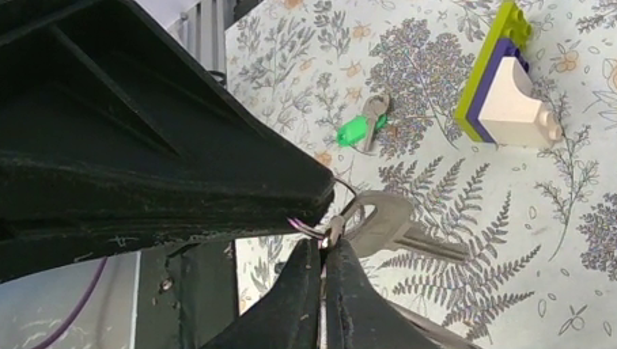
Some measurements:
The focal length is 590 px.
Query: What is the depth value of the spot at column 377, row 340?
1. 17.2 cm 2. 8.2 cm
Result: 2
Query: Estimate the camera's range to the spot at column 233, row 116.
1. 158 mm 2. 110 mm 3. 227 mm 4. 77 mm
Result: 1
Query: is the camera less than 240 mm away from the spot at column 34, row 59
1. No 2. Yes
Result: 2
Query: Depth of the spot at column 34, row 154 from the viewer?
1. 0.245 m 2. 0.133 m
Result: 2
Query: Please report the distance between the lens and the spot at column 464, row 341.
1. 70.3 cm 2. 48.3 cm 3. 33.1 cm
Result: 3
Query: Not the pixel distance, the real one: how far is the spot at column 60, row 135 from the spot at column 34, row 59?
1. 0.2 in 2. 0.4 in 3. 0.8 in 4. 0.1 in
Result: 3
